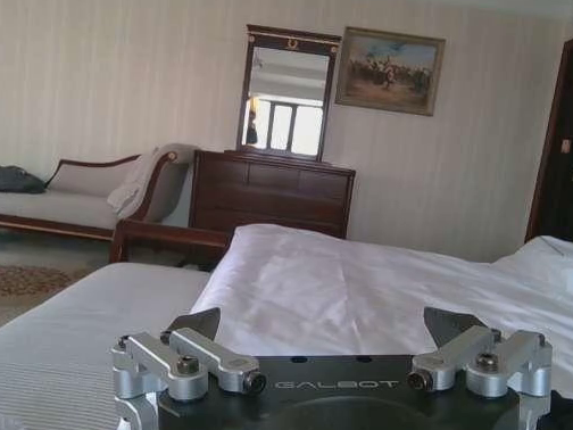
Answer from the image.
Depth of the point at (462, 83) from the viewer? I'd estimate 352.6 cm.
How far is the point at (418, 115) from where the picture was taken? I'd estimate 356.6 cm.
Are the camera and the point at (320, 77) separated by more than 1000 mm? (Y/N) Y
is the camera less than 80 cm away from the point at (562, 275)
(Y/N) N
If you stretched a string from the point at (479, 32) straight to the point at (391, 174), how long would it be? Estimated: 130.6 cm.
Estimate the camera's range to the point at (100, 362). Maybe 93.8 cm.
